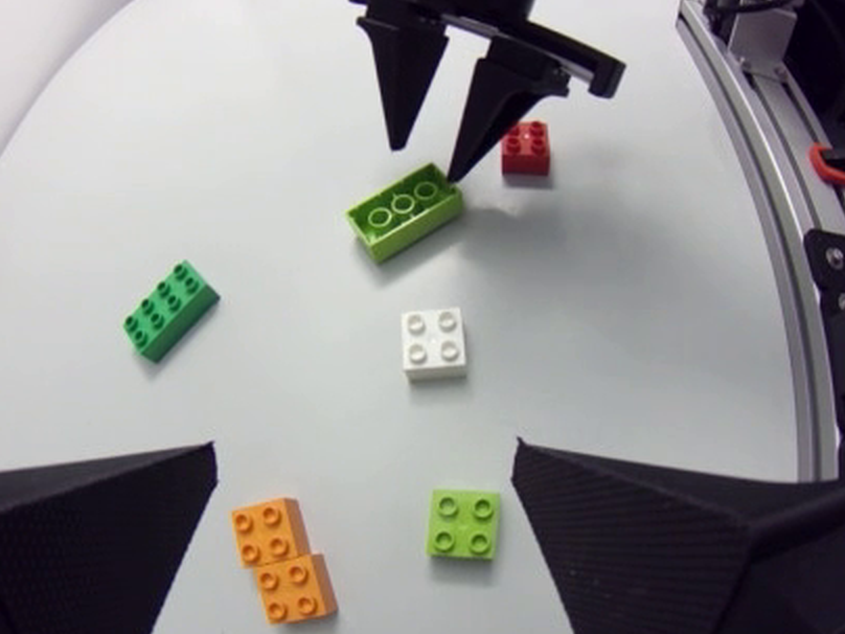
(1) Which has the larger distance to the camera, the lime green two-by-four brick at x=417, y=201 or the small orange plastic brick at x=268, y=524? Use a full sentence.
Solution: Of the pair the lime green two-by-four brick at x=417, y=201 and the small orange plastic brick at x=268, y=524, the one farther out is the lime green two-by-four brick.
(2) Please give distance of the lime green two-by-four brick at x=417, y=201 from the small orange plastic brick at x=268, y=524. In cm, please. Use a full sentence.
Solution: In the real scene, the lime green two-by-four brick at x=417, y=201 and the small orange plastic brick at x=268, y=524 are separated by 19.6 cm, point to point.
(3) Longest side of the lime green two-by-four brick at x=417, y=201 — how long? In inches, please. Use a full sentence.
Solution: The longest side of the lime green two-by-four brick at x=417, y=201 is approximately 2.5 in.
